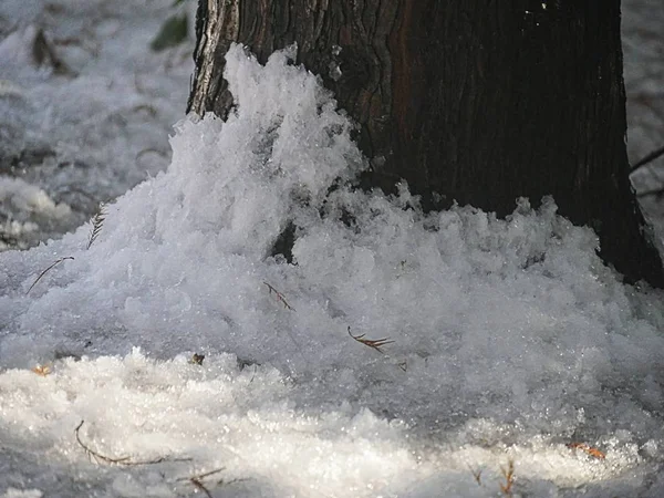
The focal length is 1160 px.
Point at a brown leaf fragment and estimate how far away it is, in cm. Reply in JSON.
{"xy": [587, 449], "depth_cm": 79.0}
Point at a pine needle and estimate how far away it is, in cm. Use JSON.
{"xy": [47, 271], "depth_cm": 97.5}
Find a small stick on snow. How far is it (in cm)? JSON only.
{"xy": [118, 459], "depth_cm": 74.8}
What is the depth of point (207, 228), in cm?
95.3
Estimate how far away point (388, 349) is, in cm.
88.1
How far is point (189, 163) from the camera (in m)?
0.975
